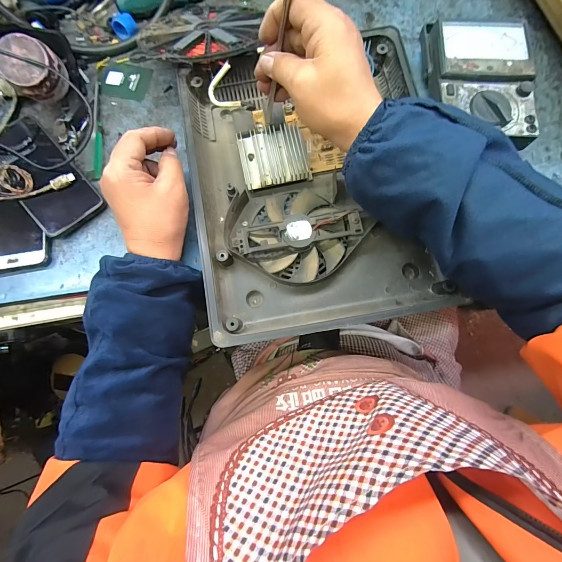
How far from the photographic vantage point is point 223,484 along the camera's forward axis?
19.4 centimetres

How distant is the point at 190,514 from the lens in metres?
0.182

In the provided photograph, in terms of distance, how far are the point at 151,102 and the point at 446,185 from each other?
15.71 inches

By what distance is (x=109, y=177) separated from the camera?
0.284 meters

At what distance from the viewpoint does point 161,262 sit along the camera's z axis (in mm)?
307

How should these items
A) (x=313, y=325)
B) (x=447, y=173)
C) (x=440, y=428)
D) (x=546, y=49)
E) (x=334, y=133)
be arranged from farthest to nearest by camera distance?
(x=546, y=49) → (x=313, y=325) → (x=334, y=133) → (x=447, y=173) → (x=440, y=428)

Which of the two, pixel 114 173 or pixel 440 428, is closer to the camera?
pixel 440 428

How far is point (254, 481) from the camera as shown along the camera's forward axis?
0.191 meters

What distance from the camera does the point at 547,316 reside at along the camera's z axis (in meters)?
0.252

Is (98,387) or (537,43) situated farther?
(537,43)

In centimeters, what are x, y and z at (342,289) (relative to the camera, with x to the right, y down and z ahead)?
(6.9, 1.0, 34.6)

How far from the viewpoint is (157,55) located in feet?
1.176

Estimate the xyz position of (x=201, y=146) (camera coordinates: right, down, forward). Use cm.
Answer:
(-10.2, -17.1, 39.1)

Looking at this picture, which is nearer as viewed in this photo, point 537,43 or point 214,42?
point 214,42

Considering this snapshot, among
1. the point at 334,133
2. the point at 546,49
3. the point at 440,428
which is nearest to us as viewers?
the point at 440,428

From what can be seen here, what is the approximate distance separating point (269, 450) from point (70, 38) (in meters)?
0.604

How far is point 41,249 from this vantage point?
1.235 ft

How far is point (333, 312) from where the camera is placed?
339 millimetres

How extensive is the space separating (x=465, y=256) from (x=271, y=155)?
9.38 inches

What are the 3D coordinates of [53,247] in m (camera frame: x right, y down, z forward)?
(-0.281, -0.042, 0.380)

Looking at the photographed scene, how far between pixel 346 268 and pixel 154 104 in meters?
0.348

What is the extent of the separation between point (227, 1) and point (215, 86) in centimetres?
20.1
